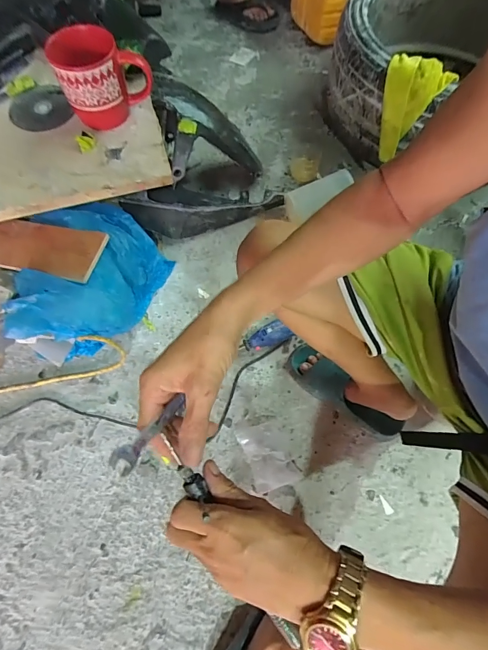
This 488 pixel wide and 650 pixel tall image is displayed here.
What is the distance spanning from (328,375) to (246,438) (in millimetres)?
208

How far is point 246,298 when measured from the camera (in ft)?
1.004

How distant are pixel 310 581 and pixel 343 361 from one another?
14.62 inches

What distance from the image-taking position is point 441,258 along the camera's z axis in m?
0.490

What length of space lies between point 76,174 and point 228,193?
0.516 metres

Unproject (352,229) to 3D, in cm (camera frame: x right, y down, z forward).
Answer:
(10.3, -9.0, 33.6)

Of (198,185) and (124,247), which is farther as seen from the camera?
(198,185)

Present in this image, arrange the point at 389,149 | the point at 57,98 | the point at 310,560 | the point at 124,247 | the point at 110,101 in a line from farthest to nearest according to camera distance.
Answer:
the point at 389,149 → the point at 124,247 → the point at 57,98 → the point at 110,101 → the point at 310,560

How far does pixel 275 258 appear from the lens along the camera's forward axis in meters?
0.323

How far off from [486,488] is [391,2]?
1290 millimetres

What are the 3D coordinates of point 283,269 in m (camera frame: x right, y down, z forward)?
(0.035, -0.050, 0.321)

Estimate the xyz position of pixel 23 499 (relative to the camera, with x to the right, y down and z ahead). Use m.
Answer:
(-0.434, 0.342, 0.709)

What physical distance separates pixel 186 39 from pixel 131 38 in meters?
0.890

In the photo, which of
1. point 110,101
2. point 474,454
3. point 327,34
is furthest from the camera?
point 327,34

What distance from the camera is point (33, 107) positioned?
579 mm

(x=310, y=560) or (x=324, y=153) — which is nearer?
(x=310, y=560)

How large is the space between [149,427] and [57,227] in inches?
26.10

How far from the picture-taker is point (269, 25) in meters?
1.260

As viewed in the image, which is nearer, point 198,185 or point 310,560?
point 310,560

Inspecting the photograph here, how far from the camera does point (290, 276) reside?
0.323 meters

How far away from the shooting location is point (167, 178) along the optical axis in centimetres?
54.1

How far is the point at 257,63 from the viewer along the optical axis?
1209 millimetres

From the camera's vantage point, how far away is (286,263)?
32.2 cm
